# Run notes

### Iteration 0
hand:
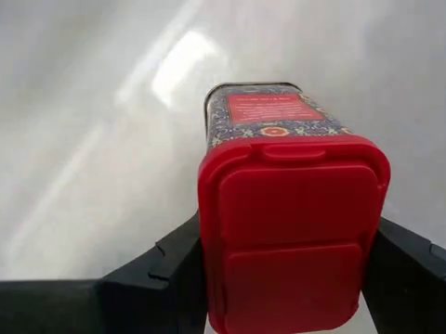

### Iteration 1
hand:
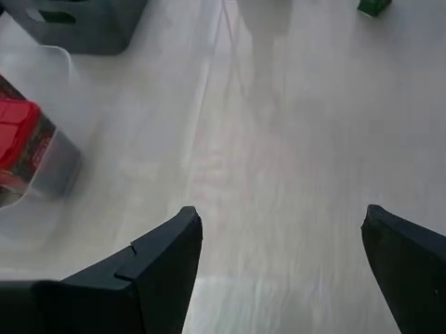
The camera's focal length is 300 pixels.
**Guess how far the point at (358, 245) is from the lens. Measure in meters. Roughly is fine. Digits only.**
0.27

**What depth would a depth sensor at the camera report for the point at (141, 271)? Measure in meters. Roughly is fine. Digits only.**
0.06

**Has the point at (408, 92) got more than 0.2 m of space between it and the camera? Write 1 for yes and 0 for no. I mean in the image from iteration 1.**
1

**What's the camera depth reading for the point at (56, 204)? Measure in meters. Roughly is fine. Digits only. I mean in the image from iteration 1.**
0.32

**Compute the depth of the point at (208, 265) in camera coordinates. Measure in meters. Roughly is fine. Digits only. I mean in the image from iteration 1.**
0.28

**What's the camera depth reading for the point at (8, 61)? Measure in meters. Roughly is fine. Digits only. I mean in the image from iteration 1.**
0.43

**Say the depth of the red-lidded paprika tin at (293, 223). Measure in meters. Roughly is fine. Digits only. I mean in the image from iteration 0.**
0.07

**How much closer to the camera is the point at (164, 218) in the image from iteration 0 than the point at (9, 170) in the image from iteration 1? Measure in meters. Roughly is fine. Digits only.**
0.06

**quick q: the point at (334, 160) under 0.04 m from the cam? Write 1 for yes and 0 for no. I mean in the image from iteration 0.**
0

